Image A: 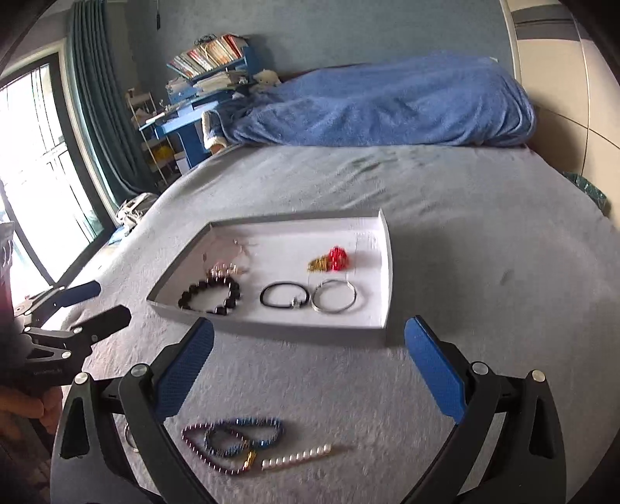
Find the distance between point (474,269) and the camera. 241 millimetres.
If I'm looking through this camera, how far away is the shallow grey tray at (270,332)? 215 millimetres.
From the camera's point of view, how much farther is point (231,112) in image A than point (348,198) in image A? 491 millimetres.
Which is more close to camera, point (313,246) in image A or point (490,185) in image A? Point (313,246) in image A.
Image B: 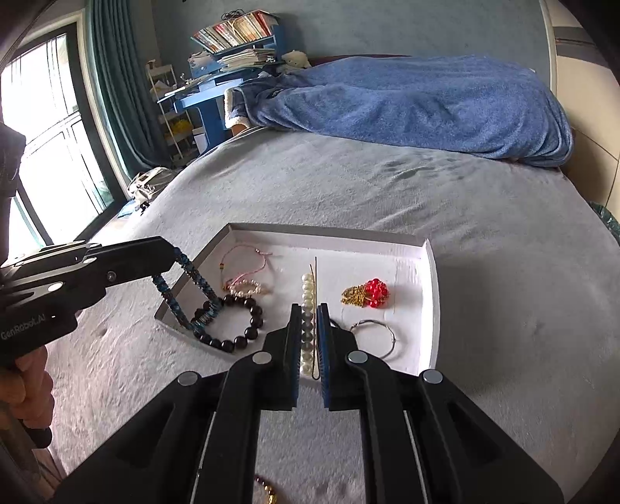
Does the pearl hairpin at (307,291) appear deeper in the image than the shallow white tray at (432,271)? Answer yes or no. No.
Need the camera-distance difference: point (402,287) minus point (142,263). 160 millimetres.
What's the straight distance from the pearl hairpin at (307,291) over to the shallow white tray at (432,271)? 167 millimetres.
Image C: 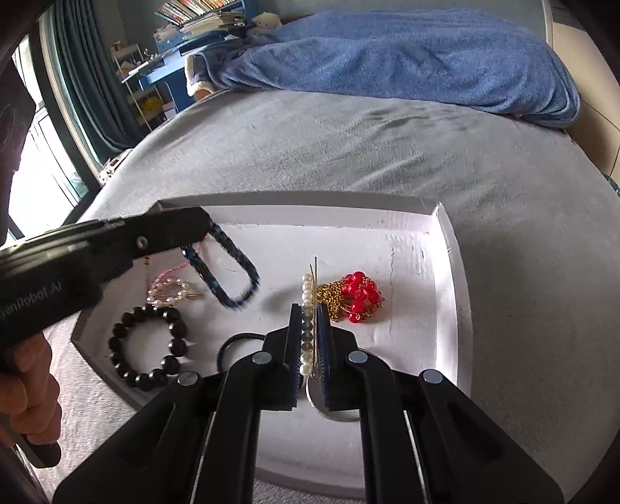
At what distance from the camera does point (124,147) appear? 1267 millimetres.
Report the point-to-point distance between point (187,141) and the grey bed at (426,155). 485 millimetres.
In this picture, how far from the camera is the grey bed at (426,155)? 274 millimetres.
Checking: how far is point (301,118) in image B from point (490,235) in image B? 761 millimetres.
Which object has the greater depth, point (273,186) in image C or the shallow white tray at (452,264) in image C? Point (273,186) in image C.
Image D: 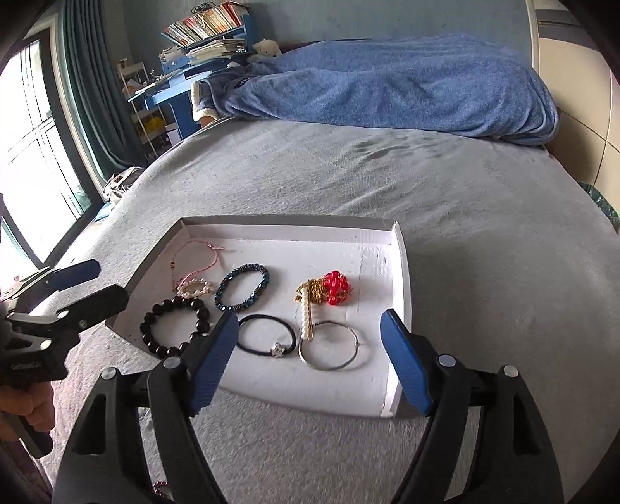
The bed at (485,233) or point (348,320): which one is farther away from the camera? The bed at (485,233).
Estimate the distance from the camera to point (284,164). 456 millimetres.
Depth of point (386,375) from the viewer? 163 millimetres.
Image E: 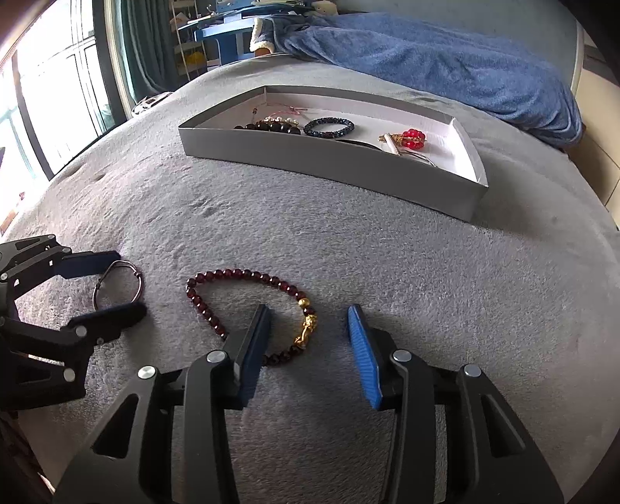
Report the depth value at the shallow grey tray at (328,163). 175 millimetres.
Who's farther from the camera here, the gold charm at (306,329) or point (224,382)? The gold charm at (306,329).
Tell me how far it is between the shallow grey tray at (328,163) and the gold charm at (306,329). 126 millimetres.
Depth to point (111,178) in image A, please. 1355 millimetres.
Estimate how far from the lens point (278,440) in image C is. 107 millimetres.
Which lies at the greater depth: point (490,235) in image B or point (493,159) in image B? Point (493,159) in image B.
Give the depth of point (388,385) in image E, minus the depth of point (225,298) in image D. -179 millimetres.
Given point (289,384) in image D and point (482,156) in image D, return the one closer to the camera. Point (289,384) in image D.
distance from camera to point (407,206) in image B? 388 millimetres.
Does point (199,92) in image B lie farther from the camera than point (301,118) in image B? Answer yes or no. Yes.
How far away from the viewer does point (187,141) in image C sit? 451 millimetres.
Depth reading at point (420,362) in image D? 72 millimetres.
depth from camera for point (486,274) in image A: 230 millimetres.
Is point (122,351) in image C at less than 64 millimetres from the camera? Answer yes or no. No.
